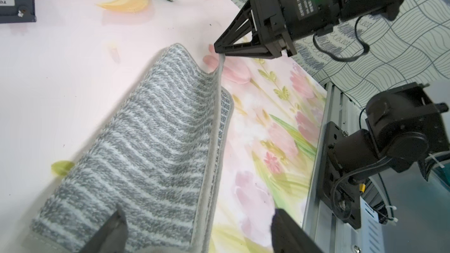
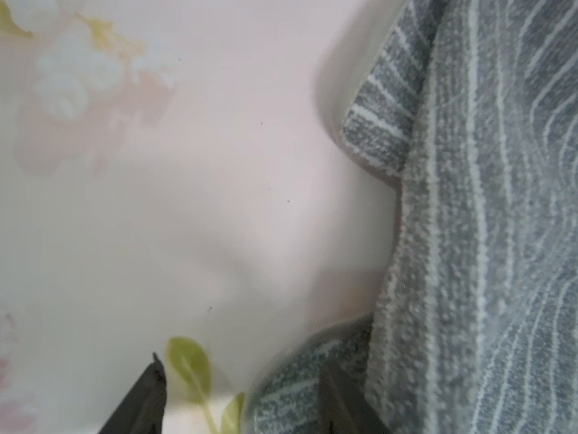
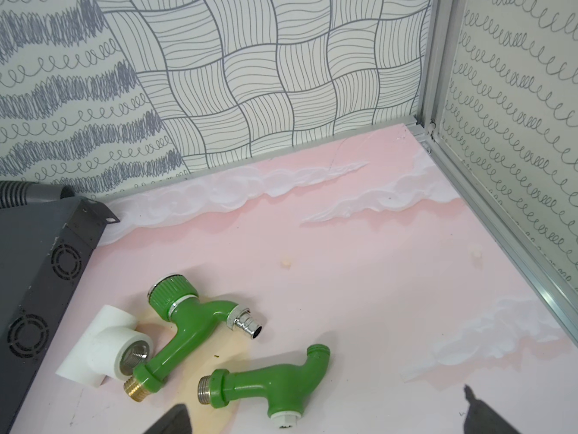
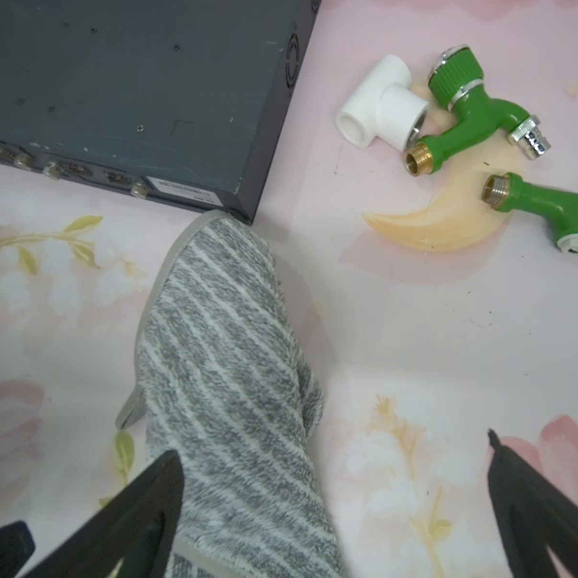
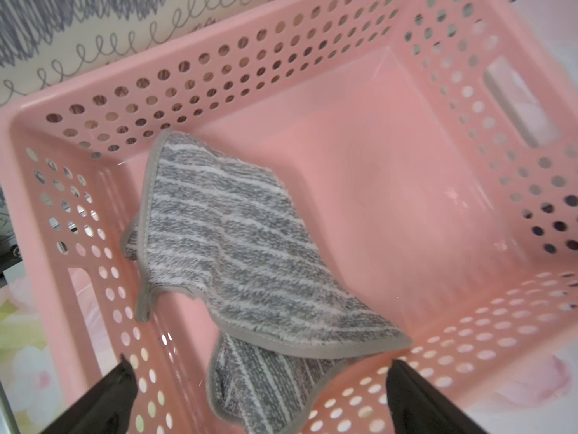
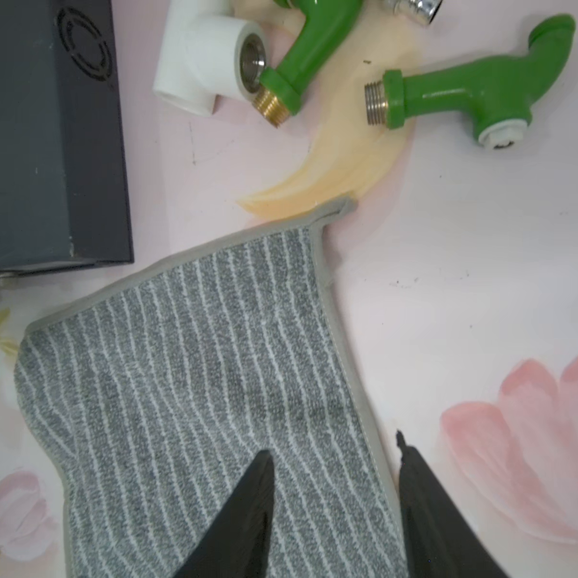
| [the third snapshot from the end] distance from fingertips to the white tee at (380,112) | 232 millimetres |
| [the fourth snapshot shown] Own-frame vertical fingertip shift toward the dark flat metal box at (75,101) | up |
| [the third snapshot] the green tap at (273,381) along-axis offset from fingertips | 100 millimetres |
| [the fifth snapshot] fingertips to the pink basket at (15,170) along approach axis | 81 millimetres |
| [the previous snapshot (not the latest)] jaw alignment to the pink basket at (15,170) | left 138 millimetres / up 49 millimetres |
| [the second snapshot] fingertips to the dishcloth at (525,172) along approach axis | 34 millimetres |
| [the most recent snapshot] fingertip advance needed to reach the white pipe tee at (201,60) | 150 millimetres |
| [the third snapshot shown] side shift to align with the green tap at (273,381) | left 42 millimetres |
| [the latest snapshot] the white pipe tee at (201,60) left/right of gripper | left |
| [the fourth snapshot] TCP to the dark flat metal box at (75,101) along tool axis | 204 millimetres |
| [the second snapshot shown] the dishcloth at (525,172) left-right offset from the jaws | right 94 millimetres |
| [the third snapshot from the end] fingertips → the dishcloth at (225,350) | 105 millimetres |
